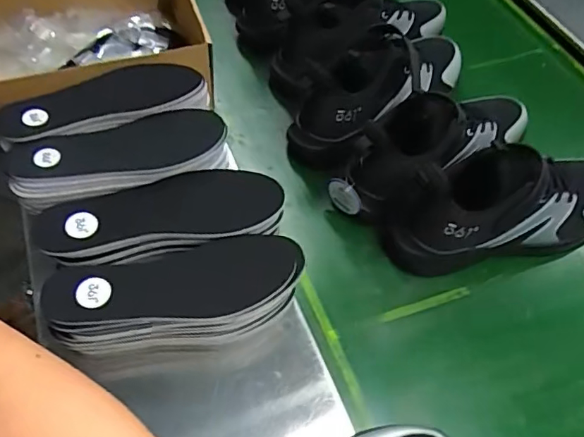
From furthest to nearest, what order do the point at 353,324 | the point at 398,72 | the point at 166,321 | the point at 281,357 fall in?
the point at 398,72, the point at 353,324, the point at 281,357, the point at 166,321

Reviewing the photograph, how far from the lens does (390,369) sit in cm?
51.3

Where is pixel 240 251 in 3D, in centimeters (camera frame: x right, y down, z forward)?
(-4.8, 3.1, 49.2)

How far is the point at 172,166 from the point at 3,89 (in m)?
0.186

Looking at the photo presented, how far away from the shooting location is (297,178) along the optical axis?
654mm

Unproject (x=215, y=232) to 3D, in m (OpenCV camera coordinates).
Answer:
(-0.069, 0.013, 0.474)

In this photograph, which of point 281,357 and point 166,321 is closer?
point 166,321

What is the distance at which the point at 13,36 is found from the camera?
65.7 cm

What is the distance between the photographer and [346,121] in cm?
61.3

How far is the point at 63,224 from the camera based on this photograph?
462 mm

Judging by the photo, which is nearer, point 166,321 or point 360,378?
point 166,321

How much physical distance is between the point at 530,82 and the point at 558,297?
1.067ft

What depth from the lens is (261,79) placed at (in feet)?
2.402

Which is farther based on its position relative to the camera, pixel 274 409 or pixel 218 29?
pixel 218 29

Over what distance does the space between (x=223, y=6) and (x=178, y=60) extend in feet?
1.015

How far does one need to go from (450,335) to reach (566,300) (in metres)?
0.140

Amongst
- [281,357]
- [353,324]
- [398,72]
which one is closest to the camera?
[281,357]

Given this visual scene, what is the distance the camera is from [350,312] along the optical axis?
0.542 m

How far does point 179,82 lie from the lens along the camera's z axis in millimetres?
554

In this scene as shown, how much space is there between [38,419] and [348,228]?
407mm

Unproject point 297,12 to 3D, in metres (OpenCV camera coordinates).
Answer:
(0.008, -0.260, 0.663)

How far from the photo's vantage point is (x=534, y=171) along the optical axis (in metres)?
0.526

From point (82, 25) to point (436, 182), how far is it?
48.1 cm
